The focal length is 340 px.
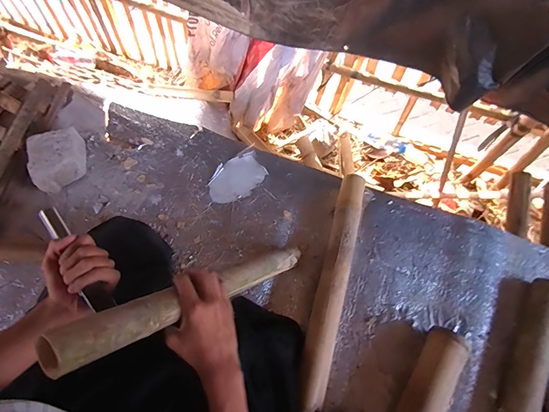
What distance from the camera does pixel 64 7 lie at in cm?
160.7

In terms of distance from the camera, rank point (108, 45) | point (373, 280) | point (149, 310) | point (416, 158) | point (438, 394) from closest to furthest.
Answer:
point (149, 310) → point (438, 394) → point (373, 280) → point (416, 158) → point (108, 45)

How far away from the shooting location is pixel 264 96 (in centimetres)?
133.9

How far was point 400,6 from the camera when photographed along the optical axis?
3.185ft

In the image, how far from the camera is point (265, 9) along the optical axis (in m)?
1.004

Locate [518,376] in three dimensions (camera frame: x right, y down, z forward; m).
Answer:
(0.449, 0.316, 0.681)

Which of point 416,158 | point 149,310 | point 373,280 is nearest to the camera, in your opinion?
point 149,310

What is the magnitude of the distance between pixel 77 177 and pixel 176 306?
0.511 metres

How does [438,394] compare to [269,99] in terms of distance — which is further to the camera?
[269,99]

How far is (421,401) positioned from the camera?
2.033 ft

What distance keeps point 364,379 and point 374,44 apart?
978 millimetres

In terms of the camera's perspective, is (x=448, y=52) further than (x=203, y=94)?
No

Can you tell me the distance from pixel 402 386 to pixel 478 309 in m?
0.241

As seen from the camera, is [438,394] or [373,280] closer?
[438,394]

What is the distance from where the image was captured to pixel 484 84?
0.994 meters

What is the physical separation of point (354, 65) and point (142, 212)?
0.995 metres

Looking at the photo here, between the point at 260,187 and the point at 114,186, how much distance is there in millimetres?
366

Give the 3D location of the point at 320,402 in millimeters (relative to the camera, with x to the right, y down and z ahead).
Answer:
(80, 351, 618)

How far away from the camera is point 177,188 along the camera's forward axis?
0.833m

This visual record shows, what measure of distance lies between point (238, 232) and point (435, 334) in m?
0.454

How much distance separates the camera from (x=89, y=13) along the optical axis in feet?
5.198

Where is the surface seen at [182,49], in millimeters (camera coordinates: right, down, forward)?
(-468, -785, 1660)

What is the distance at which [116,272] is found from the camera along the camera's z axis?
0.502 metres
